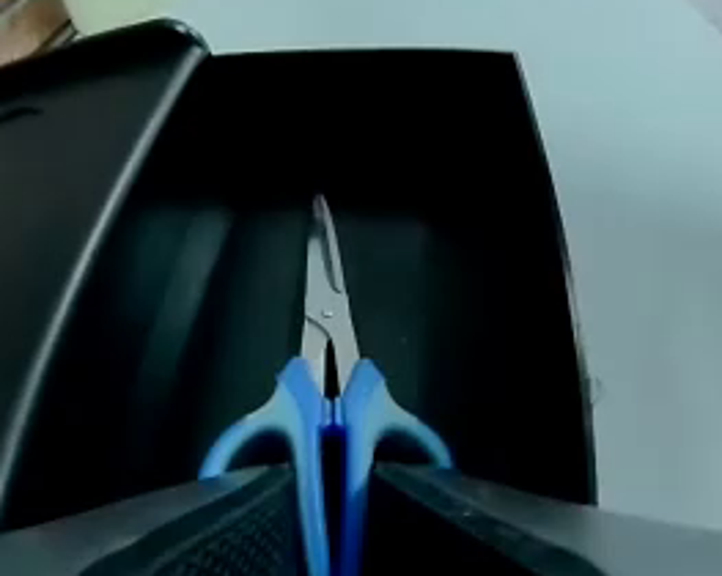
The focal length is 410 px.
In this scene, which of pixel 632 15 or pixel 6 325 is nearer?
pixel 6 325

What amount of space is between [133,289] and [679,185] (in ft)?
0.822

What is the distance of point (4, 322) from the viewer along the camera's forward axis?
9.3 centimetres

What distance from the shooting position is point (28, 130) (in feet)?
0.443

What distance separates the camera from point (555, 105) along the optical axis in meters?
0.216

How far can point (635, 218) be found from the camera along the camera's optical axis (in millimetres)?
176

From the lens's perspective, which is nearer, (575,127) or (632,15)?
(575,127)

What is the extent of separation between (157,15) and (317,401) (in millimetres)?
446

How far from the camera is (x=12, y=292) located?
0.321ft

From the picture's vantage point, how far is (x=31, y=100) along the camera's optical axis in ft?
0.477

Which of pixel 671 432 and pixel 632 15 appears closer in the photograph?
pixel 671 432

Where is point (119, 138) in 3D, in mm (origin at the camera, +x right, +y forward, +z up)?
(-82, 122, 51)

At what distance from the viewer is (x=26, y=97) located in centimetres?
14.8

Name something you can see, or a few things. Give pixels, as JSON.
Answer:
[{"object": "scissors", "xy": [325, 396]}, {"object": "open black container", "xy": [550, 292]}]

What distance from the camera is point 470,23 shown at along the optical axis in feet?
0.872

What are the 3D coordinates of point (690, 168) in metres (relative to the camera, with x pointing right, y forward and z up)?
(0.177, 0.185, 0.062)

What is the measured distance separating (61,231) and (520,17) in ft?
1.056

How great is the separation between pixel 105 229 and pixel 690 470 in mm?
216
